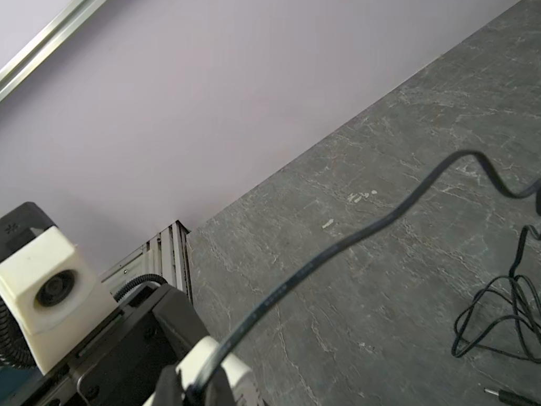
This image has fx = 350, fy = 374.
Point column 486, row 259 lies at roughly 0.390 metres from the camera.
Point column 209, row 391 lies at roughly 0.082 metres from the camera.
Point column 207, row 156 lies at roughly 0.649 metres from the camera.
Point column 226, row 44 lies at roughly 0.557 metres from the camera.
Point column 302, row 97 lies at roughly 0.644 metres from the camera.
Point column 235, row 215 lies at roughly 0.621 metres from the camera.
